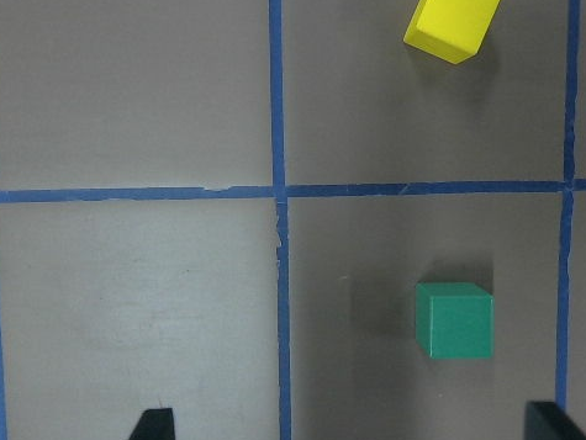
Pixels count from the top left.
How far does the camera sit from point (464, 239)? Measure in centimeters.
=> The depth is 47.9 cm.
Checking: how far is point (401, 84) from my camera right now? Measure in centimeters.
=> I'd estimate 46.4 cm.
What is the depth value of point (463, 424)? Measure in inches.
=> It's 19.5 in away.
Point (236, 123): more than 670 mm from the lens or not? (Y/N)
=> N
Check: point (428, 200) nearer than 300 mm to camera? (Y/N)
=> N
